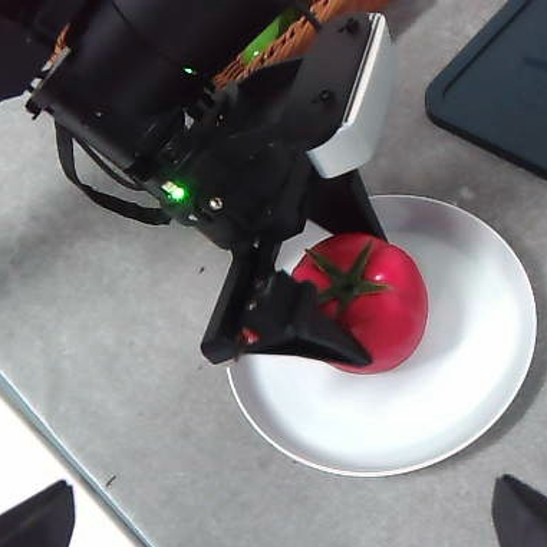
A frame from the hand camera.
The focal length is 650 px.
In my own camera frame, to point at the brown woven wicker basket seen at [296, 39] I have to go up.
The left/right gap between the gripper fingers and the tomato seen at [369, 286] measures 1.7 inches right.
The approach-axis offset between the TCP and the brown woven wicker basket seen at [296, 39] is 15.4 inches.
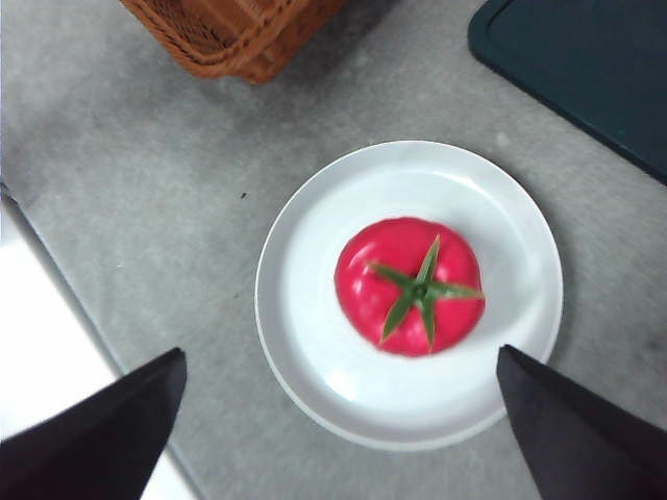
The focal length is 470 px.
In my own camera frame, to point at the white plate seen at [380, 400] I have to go down.
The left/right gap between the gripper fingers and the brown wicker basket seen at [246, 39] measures 2.5 inches left.
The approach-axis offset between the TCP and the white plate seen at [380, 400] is 4.9 inches.
